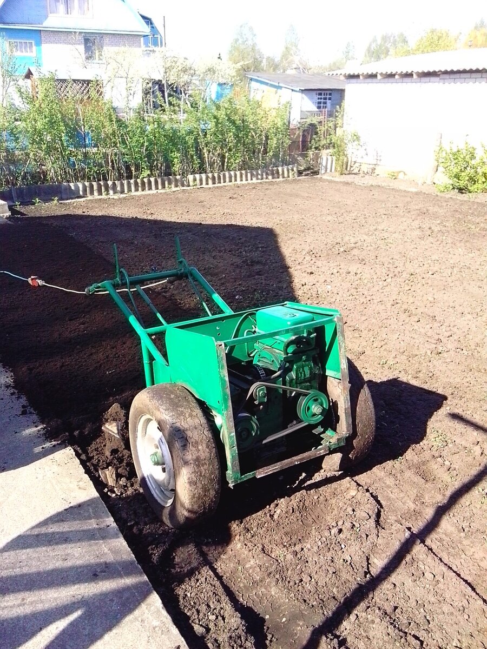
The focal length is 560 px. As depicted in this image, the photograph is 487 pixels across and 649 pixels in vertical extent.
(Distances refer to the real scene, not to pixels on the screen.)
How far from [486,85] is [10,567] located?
691 inches

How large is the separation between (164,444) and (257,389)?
669 millimetres

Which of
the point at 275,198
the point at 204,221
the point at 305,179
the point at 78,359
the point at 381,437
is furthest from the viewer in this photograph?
the point at 305,179

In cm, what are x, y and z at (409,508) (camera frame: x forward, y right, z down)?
(349, 104, 116)

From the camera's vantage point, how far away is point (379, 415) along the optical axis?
14.9ft

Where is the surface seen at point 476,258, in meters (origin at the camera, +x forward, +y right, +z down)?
(8.92, 3.73, -1.05)

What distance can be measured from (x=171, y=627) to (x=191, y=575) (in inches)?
16.2

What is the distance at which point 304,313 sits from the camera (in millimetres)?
3500

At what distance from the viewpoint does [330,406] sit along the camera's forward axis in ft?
11.4

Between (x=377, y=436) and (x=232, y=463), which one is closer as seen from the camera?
(x=232, y=463)

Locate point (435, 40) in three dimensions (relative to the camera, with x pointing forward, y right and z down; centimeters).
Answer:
(5150, 1780, -2631)

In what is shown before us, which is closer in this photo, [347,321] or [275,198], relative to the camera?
[347,321]

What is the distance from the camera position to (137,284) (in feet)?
18.0

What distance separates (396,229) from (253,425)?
8.55 m

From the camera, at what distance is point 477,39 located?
5672 cm

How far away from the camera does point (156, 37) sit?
1882 inches

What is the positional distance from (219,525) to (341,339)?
136cm

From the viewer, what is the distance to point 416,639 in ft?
8.61

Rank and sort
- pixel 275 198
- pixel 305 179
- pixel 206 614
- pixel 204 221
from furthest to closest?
pixel 305 179 → pixel 275 198 → pixel 204 221 → pixel 206 614

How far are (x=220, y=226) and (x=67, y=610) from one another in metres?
9.41

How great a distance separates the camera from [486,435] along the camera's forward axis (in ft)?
14.0

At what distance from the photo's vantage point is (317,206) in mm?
13516

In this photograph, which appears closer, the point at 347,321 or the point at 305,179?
the point at 347,321
